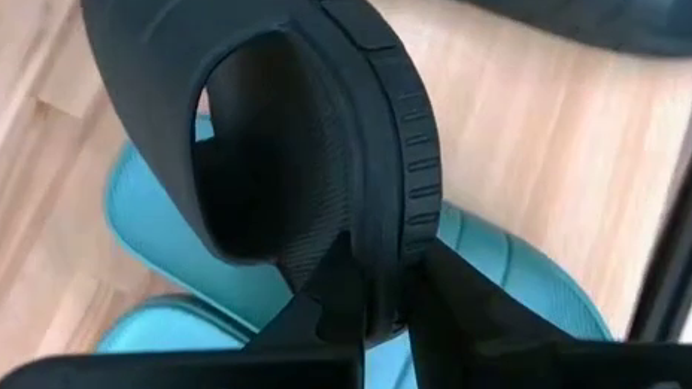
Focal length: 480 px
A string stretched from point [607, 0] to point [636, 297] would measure 5.9 in.
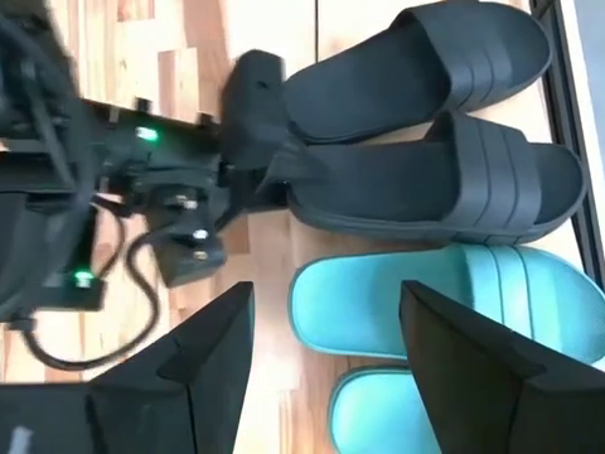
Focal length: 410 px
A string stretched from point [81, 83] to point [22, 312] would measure 13.4 in.
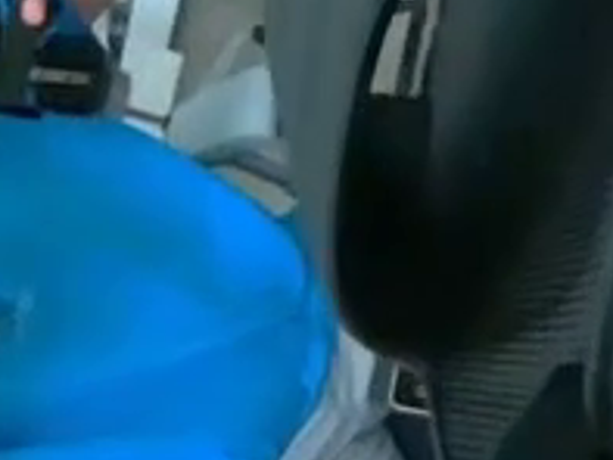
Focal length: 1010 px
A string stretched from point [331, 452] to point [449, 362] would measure 31.1 in.
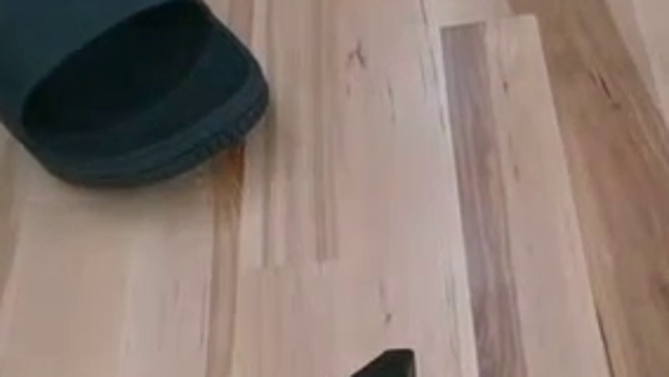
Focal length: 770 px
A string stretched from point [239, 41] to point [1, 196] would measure 4.8 in.
